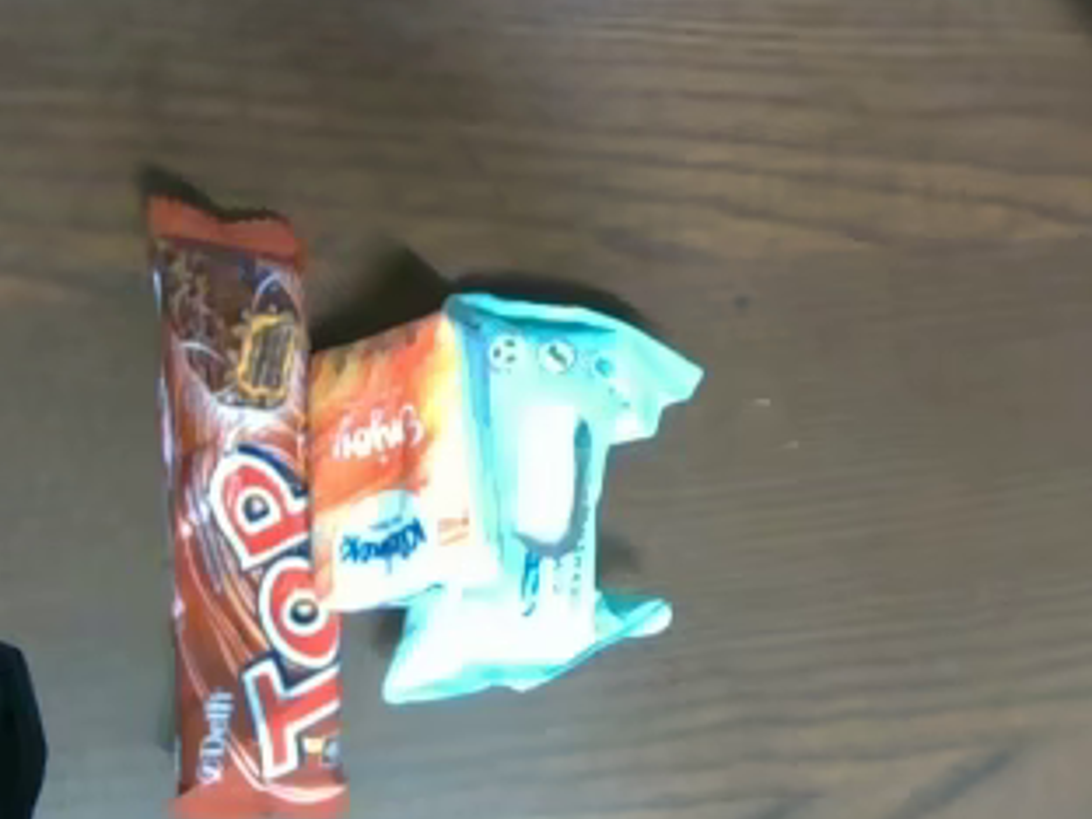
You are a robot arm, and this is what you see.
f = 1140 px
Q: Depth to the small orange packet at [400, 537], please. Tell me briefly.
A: Looking through the camera, the small orange packet at [400, 537] is about 303 mm away.
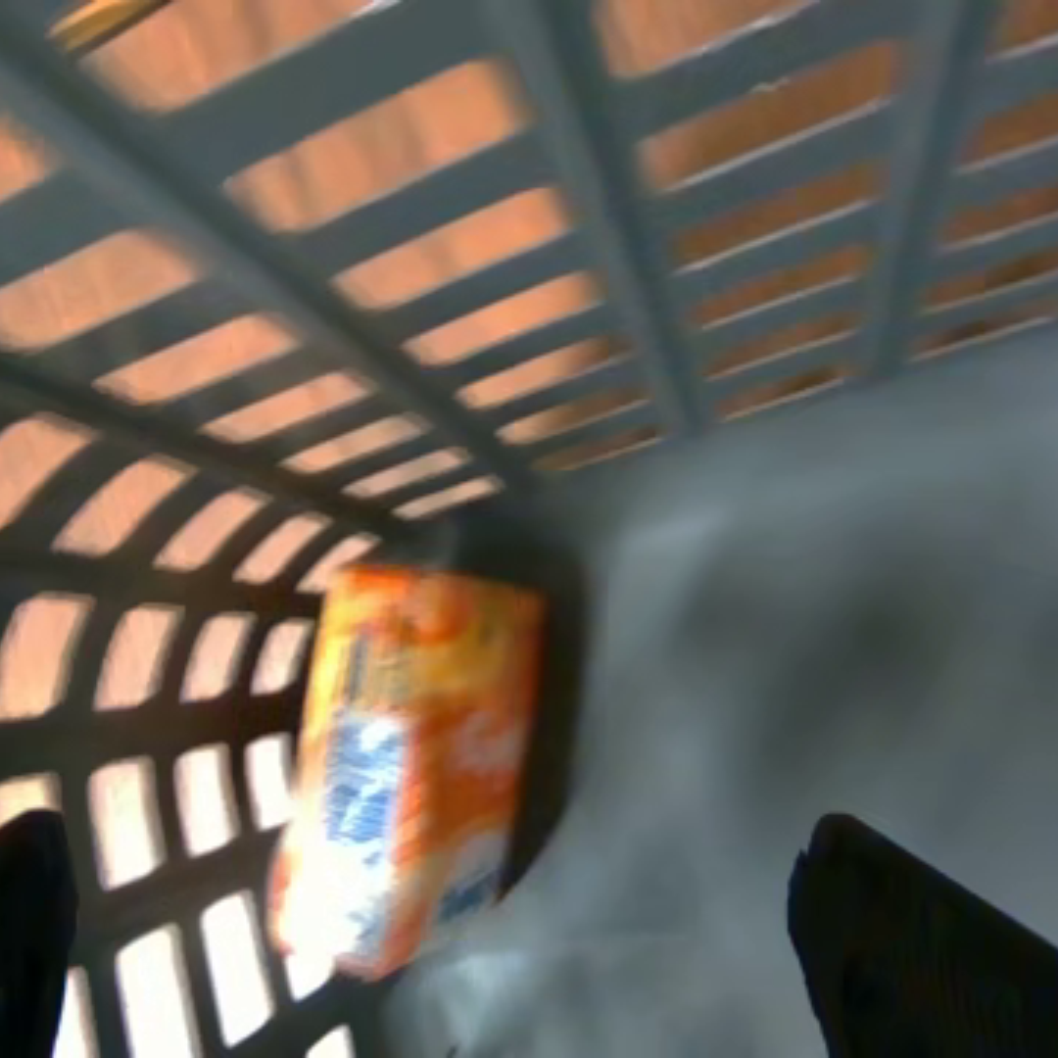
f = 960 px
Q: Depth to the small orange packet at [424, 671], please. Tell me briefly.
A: Looking through the camera, the small orange packet at [424, 671] is about 180 mm away.
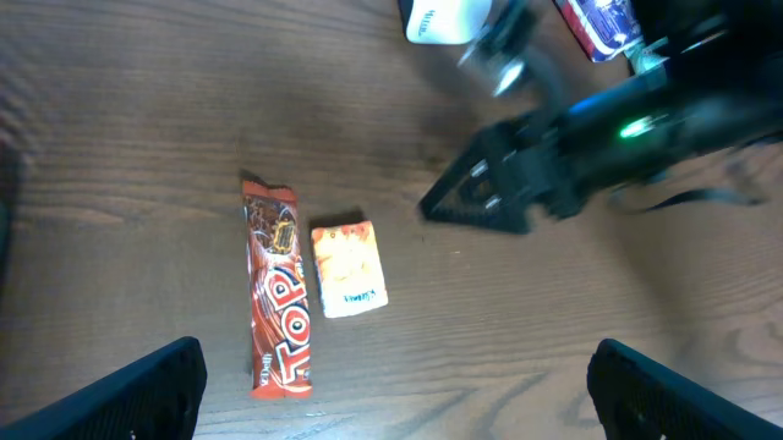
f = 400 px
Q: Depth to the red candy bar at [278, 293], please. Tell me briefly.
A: Looking through the camera, the red candy bar at [278, 293] is about 322 mm away.
